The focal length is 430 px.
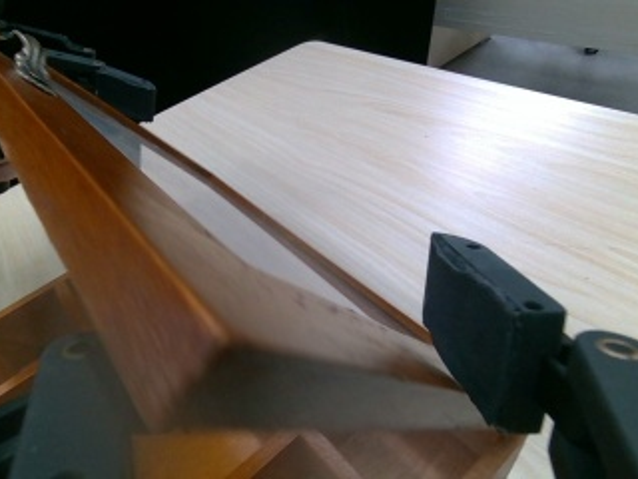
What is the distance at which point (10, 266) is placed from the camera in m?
0.389

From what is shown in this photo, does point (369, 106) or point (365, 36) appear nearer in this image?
point (369, 106)

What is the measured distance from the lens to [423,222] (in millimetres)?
354

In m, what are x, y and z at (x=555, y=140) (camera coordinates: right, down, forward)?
(0.212, -0.089, 0.409)

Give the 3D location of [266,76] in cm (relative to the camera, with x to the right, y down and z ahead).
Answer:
(-7.6, -23.2, 61.4)

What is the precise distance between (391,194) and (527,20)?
5.851 feet

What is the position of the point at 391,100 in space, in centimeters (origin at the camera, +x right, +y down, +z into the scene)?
(8.3, -16.0, 50.9)

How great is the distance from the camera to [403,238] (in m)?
0.345

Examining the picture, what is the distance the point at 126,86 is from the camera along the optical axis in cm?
26.2

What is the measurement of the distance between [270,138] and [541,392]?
44.1cm

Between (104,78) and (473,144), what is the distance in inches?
12.72

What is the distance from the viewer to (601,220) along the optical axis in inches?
13.08

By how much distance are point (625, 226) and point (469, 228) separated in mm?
103

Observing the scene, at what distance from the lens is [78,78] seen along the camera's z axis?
262mm

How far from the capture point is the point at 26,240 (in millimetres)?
415

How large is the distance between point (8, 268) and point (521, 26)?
1.996 meters

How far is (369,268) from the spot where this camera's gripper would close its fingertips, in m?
0.218

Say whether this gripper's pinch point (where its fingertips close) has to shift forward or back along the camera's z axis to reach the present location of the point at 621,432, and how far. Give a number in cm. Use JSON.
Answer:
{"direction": "back", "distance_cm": 5.7}

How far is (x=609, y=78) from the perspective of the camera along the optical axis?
6.169ft

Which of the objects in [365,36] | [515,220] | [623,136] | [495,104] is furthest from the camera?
[365,36]

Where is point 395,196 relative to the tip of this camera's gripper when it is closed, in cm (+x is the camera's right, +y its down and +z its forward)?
(6.7, -4.3, 26.9)

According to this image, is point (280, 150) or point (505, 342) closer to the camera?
point (505, 342)

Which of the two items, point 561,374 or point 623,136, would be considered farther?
point 623,136

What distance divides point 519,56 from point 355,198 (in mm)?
2140

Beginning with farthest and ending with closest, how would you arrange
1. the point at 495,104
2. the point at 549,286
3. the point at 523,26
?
1. the point at 523,26
2. the point at 495,104
3. the point at 549,286

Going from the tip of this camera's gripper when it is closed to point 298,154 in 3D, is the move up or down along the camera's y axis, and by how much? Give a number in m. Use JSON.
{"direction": "up", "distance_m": 0.095}

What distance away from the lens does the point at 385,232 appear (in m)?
0.352
